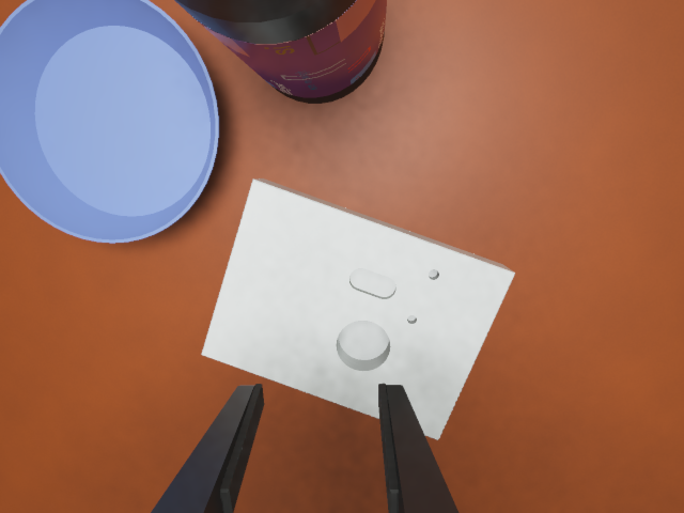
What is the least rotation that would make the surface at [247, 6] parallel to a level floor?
59°.

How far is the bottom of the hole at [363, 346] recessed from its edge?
1 centimeter.

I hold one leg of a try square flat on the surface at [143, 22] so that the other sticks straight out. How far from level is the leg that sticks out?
29°.

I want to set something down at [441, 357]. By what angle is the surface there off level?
0°.

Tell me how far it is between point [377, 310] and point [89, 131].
16 centimeters.

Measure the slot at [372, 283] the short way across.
1 centimeter.

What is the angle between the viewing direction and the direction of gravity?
12°.

